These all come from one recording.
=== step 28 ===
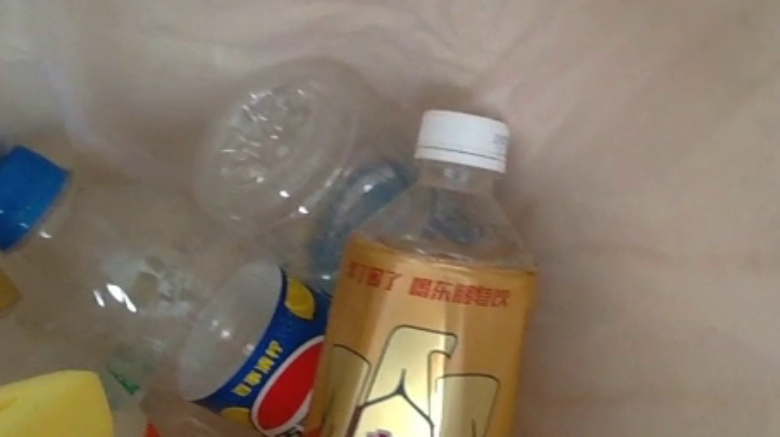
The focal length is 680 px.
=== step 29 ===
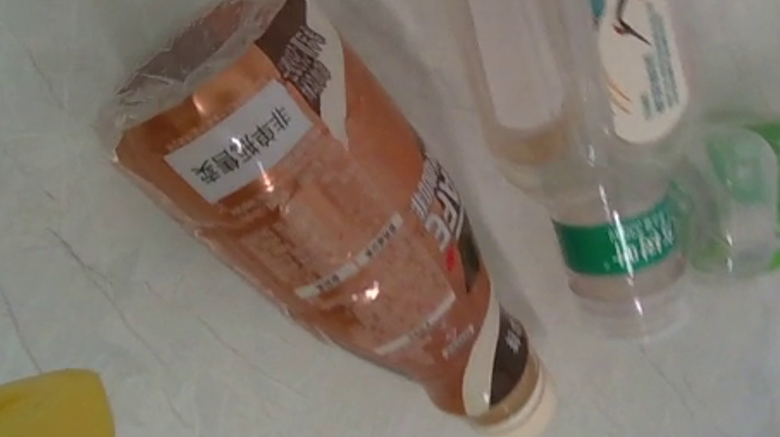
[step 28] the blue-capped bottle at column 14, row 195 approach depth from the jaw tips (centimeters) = 11
